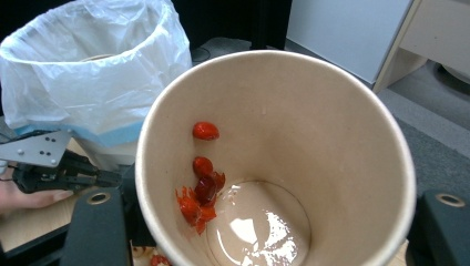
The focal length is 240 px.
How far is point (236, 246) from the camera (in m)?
0.131
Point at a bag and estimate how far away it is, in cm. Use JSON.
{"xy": [79, 77], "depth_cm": 25.7}
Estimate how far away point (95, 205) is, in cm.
6.3
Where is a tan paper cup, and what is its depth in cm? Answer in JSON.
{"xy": [308, 152], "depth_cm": 12.3}
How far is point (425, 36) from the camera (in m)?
1.164
